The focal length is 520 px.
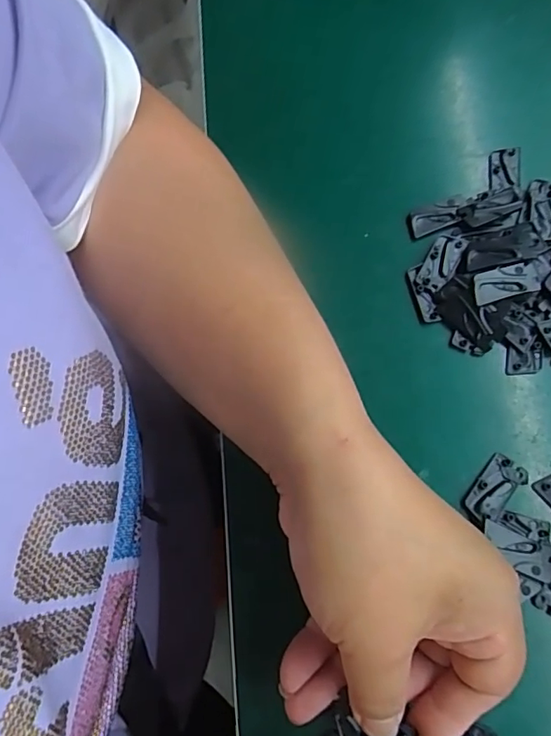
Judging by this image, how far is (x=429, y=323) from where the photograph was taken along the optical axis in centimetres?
27.5

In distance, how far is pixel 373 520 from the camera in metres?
0.177

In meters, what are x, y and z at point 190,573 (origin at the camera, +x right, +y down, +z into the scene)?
(-0.056, 0.134, 0.343)

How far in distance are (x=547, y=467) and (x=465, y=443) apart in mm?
40

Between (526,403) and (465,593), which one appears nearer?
(465,593)

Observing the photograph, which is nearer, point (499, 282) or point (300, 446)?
point (300, 446)

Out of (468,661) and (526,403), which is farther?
(526,403)

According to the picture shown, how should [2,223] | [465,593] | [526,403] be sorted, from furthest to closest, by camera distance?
[526,403] → [465,593] → [2,223]

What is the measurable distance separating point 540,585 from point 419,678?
72 millimetres

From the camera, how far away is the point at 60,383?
6.87 inches

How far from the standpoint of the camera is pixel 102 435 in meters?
0.193

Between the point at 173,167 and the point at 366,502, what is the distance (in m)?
0.168

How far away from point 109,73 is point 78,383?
0.427 ft

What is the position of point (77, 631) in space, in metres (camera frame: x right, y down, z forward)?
(-0.074, 0.099, 0.196)

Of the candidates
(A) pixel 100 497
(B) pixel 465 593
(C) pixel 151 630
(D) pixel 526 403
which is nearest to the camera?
(B) pixel 465 593

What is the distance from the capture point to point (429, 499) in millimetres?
192

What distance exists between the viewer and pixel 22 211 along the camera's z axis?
16.0 centimetres

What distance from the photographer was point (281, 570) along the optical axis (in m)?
0.244

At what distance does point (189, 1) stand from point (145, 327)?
72.3cm

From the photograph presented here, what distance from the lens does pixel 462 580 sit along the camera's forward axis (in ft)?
0.578

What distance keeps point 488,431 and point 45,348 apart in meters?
0.205

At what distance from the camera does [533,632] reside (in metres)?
0.235

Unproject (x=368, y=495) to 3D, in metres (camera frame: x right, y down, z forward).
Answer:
(0.032, 0.044, 0.180)
